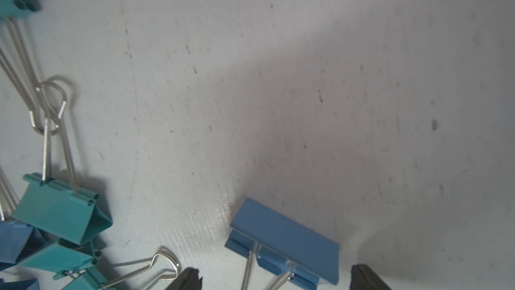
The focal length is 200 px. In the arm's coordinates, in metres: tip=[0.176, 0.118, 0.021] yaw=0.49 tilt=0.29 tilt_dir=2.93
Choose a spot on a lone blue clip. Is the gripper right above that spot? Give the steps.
Lone blue clip: pixel (287, 235)
Going straight down, the gripper lands at: (267, 268)
Gap right in the image ~ 0.009 m
Gap up in the image ~ 0.018 m
Image right, in the arm's axes = (cos(yaw), sin(yaw)) = (cos(0.49), sin(0.49)) = (0.882, 0.471)
Image up, in the arm's axes = (-sin(yaw), cos(yaw)) = (-0.471, 0.882)
Move = gap right * image right + gap up * image up = 0.009 * (0.882, 0.471) + 0.018 * (-0.471, 0.882) = (-0.001, 0.020) m
Goal = tip + move = (0.176, 0.118) + (-0.001, 0.020) = (0.175, 0.138) m
Distance to move = sqrt((-0.001)**2 + 0.020**2) = 0.02002 m
Lined up (within 0.02 m)? 0.02002 >= 0.02, so no
